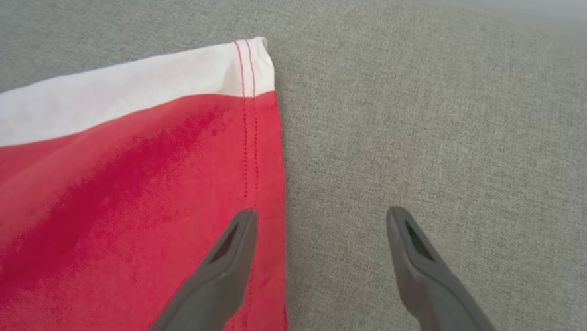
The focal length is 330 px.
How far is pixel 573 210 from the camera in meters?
0.141

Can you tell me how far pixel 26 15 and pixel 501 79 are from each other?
0.303 m

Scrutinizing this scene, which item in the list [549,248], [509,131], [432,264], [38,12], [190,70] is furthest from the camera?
[38,12]

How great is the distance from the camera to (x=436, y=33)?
19.9cm

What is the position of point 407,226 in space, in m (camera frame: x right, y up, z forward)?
(0.035, -0.018, 0.095)

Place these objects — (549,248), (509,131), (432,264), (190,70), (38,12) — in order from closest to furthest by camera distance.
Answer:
1. (432,264)
2. (549,248)
3. (509,131)
4. (190,70)
5. (38,12)

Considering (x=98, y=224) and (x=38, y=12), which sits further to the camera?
(x=38, y=12)

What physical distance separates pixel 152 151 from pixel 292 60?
9.3 cm

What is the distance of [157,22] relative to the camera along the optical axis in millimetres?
225

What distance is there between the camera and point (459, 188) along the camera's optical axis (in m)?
0.153

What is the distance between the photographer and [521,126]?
16.3cm

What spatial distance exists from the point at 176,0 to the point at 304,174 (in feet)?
0.498

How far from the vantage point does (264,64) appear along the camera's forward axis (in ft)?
0.641

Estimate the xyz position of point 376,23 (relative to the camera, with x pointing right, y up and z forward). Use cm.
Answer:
(5.2, 8.7, 20.8)

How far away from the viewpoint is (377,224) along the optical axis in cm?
15.1

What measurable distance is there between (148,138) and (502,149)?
0.182 metres

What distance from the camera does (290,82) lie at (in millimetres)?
193

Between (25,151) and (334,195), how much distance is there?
164 mm

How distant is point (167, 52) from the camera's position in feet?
0.696

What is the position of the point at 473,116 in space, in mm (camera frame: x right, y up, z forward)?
(97, 27, 169)

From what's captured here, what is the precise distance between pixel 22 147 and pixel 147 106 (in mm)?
70

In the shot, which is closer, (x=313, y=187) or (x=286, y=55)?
(x=313, y=187)

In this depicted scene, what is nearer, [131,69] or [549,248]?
[549,248]
